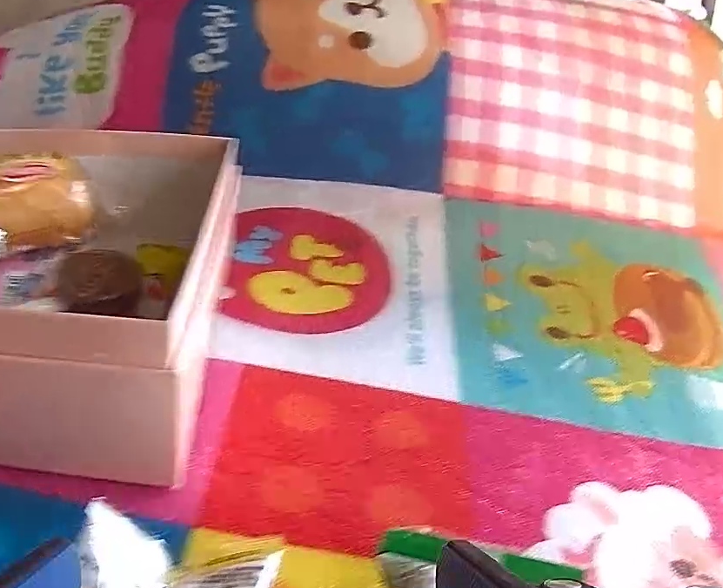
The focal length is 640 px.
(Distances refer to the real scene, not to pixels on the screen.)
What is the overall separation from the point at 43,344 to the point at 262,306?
15.7 centimetres

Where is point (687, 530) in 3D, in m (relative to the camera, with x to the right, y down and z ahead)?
(0.145, 0.094, 0.242)

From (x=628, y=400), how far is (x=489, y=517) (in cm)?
12.6

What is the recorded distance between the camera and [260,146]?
0.441m

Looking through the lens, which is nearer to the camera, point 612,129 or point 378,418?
point 378,418

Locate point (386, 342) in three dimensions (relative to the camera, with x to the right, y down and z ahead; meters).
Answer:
(0.013, 0.024, 0.322)

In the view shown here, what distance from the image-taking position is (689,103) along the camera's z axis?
45.1 cm

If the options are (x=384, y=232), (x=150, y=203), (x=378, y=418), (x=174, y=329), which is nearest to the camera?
(x=174, y=329)

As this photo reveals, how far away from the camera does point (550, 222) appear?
1.417 ft

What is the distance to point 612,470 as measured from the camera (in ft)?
0.876

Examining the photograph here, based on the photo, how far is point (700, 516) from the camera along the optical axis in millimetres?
250

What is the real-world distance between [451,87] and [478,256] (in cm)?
12.8

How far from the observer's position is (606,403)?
0.308m

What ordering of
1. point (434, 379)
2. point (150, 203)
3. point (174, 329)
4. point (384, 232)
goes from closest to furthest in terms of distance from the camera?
point (174, 329) < point (434, 379) < point (150, 203) < point (384, 232)

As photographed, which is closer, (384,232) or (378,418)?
(378,418)

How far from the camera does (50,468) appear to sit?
20.6cm

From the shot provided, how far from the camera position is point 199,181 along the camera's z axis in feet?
1.162

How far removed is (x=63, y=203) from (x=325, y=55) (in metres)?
0.231

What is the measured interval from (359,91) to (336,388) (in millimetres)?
242

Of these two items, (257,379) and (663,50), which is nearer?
(257,379)

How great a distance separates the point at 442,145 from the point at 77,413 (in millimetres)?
322

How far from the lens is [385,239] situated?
1.342 ft

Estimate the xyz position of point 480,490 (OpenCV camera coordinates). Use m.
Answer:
(0.048, 0.075, 0.244)
